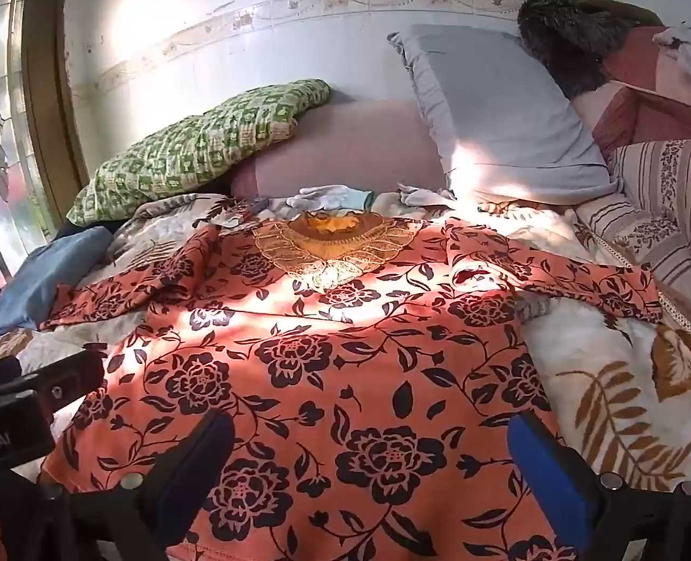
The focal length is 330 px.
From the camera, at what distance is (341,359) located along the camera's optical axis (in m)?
0.292

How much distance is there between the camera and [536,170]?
50.2cm

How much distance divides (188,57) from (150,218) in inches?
24.66

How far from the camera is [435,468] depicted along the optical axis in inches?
8.03

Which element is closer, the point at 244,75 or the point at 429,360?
the point at 429,360

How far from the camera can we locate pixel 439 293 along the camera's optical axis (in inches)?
15.31

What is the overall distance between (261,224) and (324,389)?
1.265 feet

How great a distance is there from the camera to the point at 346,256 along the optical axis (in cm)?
48.4

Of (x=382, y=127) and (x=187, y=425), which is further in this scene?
(x=382, y=127)

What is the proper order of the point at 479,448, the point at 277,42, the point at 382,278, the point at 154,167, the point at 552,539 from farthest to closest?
the point at 277,42, the point at 154,167, the point at 382,278, the point at 479,448, the point at 552,539

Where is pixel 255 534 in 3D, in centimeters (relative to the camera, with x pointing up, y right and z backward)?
(-17.1, -6.6, -17.0)

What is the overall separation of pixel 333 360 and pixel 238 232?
38.1 cm

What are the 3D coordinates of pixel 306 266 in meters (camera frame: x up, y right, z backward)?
(0.020, -0.056, -0.468)

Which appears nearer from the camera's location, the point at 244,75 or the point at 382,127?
the point at 382,127

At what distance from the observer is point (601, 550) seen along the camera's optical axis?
0.033 m

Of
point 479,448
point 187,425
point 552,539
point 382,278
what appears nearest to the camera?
point 552,539

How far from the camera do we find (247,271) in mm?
477

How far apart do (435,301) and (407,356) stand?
4.54 inches

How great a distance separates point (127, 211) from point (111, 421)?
628mm

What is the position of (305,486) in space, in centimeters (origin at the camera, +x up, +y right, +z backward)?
(-14.6, -3.1, -20.2)

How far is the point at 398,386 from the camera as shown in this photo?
27.0cm

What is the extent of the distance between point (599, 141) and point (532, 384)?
0.648 meters

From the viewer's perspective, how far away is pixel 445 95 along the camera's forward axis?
0.553 m
